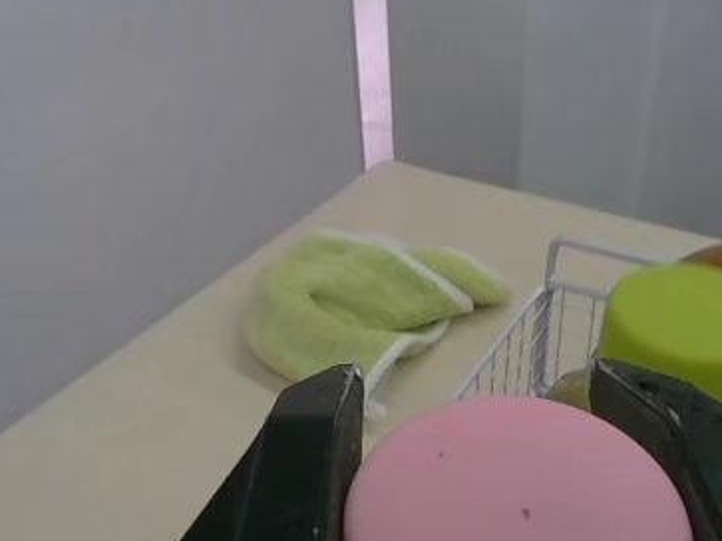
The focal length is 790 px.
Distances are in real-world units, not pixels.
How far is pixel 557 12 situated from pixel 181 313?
53.1 cm

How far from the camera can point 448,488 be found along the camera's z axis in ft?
0.229

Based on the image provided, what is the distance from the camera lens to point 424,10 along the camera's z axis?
3.034 ft

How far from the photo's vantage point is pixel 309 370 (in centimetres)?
55.0

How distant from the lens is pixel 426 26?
933 mm

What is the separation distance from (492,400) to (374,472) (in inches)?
0.60

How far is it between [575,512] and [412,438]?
0.017m

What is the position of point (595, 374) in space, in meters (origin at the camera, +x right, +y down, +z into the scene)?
(0.028, 0.013, 0.092)

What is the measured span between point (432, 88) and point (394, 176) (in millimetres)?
169

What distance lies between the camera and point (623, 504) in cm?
6.7

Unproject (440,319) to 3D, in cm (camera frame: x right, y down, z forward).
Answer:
(6.1, 3.7, 59.3)

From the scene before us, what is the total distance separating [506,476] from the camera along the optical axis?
0.231 feet

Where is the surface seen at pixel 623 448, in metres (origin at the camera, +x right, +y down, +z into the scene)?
(0.025, 0.017, 0.072)

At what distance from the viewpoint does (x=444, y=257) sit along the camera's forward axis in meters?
0.609

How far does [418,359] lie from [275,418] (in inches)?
19.94

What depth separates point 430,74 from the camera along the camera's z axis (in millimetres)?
961

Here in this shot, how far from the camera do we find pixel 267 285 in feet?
1.950

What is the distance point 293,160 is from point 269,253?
0.573 feet
